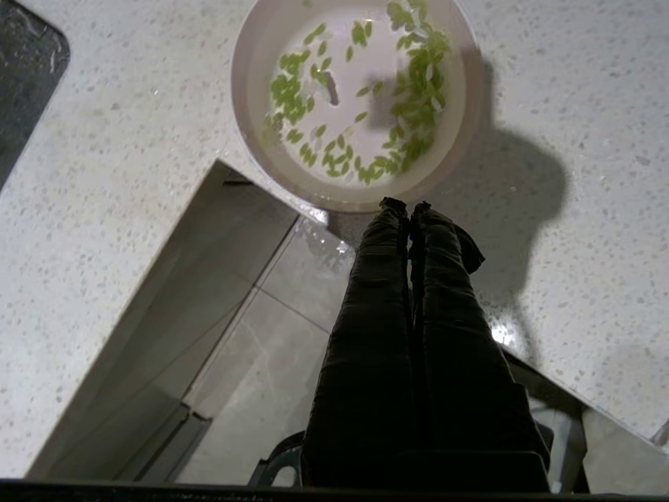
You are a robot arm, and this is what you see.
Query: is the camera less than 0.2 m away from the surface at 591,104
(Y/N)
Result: N
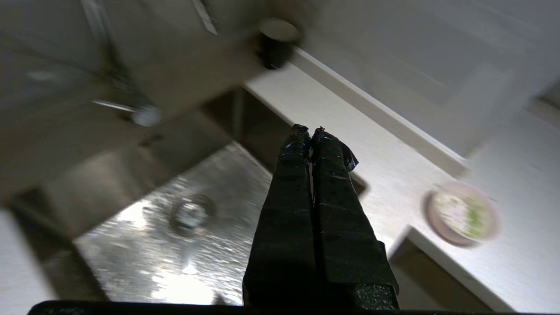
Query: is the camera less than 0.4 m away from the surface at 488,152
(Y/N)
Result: N
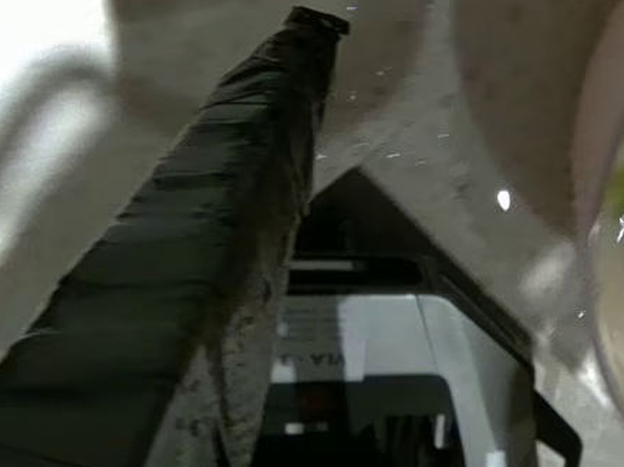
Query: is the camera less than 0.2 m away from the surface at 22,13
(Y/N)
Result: Y
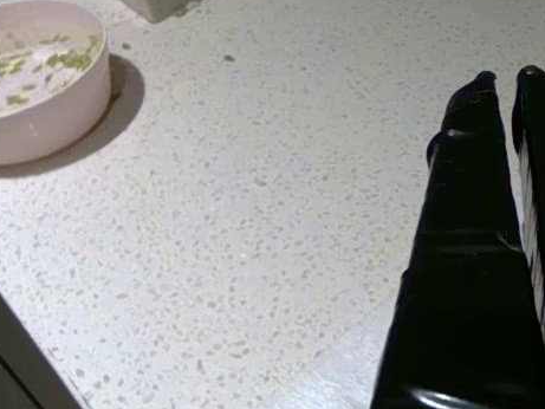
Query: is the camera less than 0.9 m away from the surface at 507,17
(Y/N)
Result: Y
